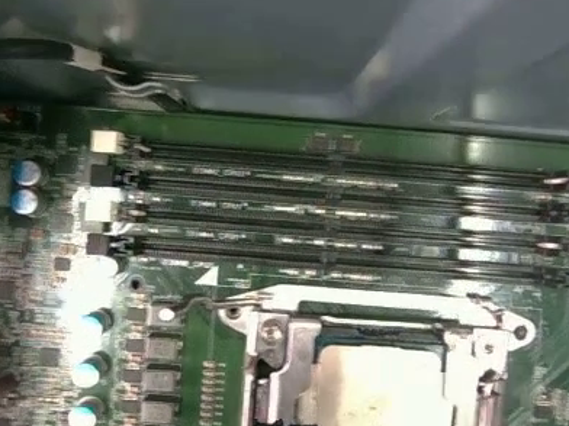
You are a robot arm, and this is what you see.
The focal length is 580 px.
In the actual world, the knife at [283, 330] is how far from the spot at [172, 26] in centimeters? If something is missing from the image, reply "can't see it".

can't see it

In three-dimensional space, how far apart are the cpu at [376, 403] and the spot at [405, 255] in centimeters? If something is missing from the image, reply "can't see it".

Around 4.9 cm, point to point.

